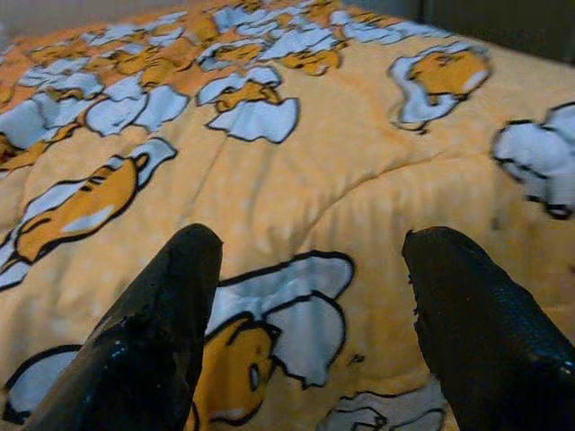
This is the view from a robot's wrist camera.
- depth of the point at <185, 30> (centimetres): 97.2
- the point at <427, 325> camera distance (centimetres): 9.1
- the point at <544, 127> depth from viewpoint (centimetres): 41.2
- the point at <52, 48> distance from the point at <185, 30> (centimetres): 40.1
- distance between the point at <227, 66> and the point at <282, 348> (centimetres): 53.4
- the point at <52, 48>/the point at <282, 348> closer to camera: point at <282, 348>
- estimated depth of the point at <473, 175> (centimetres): 38.0
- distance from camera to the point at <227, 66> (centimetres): 67.8
